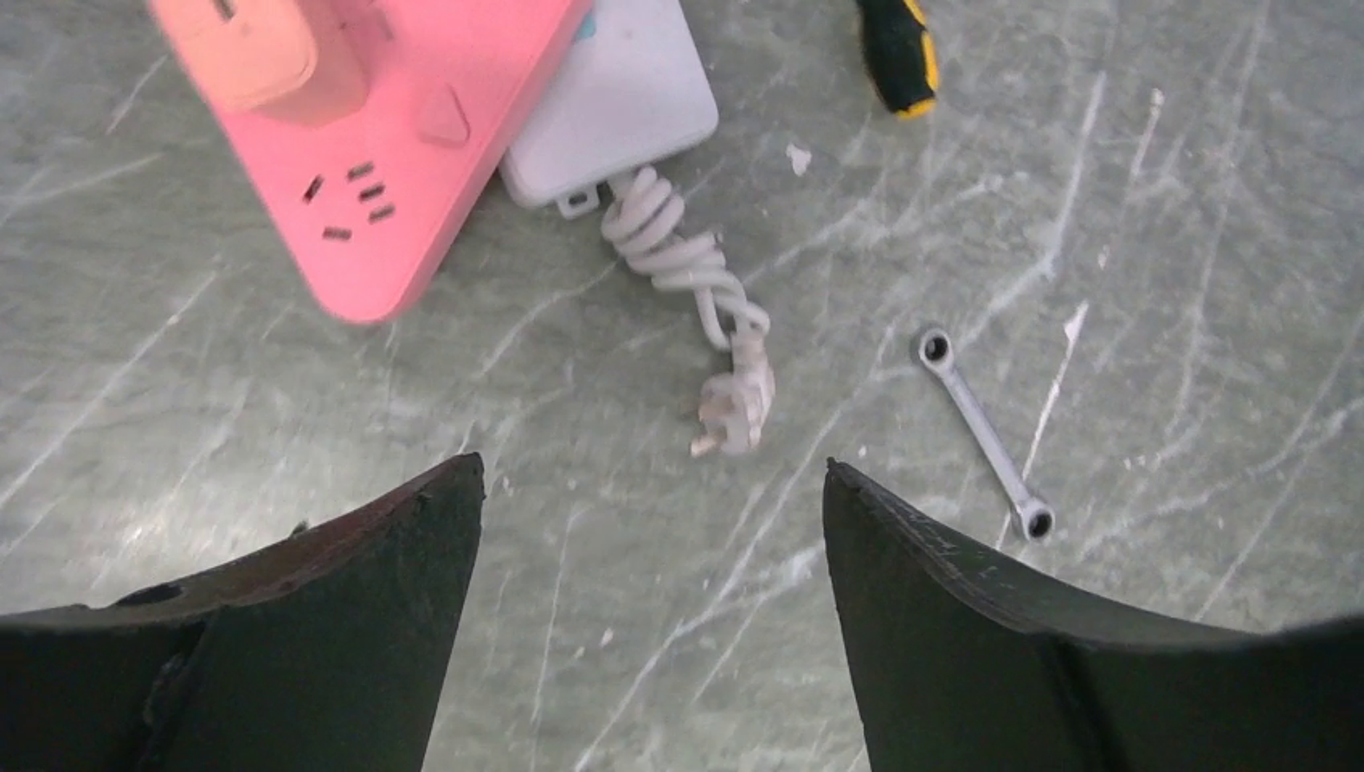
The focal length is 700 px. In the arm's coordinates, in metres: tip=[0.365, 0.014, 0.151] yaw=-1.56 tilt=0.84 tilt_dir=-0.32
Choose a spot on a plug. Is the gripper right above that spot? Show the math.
Plug: at (735, 393)
Spot straight below the gripper: (550, 398)
Error right in the picture ≈ 0.070 m
Error up in the picture ≈ 0.002 m
Picture right, in the arm's axes = (cos(yaw), sin(yaw)) = (cos(-1.56), sin(-1.56)) = (0.011, -1.000)
Picture up, in the arm's axes = (-sin(yaw), cos(yaw)) = (1.000, 0.011)
Move = error right × picture right + error up × picture up = 0.070 × (0.011, -1.000) + 0.002 × (1.000, 0.011) = (0.003, -0.070) m
Target = tip + move = (0.365, 0.014) + (0.003, -0.070) = (0.368, -0.056) m
Length of the move = √(0.003² + (-0.070)²) = 0.070 m
Lined up (within 0.02 m)? 0.070 ≥ 0.02, so no
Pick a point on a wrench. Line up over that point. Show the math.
Wrench: at (1035, 518)
Spot straight below the gripper: (550, 398)
Error right in the picture ≈ 0.254 m
Error up in the picture ≈ -0.073 m
Picture right, in the arm's axes = (cos(yaw), sin(yaw)) = (cos(-1.56), sin(-1.56)) = (0.011, -1.000)
Picture up, in the arm's axes = (-sin(yaw), cos(yaw)) = (1.000, 0.011)
Move = error right × picture right + error up × picture up = 0.254 × (0.011, -1.000) + (-0.073) × (1.000, 0.011) = (-0.070, -0.255) m
Target = tip + move = (0.365, 0.014) + (-0.070, -0.255) = (0.295, -0.241) m
Length of the move = √((-0.070)² + (-0.255)²) = 0.264 m
Lined up to begin with (within 0.02 m)? 0.264 ≥ 0.02, so no
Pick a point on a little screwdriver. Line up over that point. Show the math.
Little screwdriver: at (896, 44)
Spot straight below the gripper: (550, 398)
Error right in the picture ≈ 0.135 m
Error up in the picture ≈ 0.143 m
Picture right, in the arm's axes = (cos(yaw), sin(yaw)) = (cos(-1.56), sin(-1.56)) = (0.011, -1.000)
Picture up, in the arm's axes = (-sin(yaw), cos(yaw)) = (1.000, 0.011)
Move = error right × picture right + error up × picture up = 0.135 × (0.011, -1.000) + 0.143 × (1.000, 0.011) = (0.144, -0.133) m
Target = tip + move = (0.365, 0.014) + (0.144, -0.133) = (0.509, -0.119) m
Length of the move = √(0.144² + (-0.133)²) = 0.196 m
Lined up to begin with (within 0.02 m)? 0.196 ≥ 0.02, so no
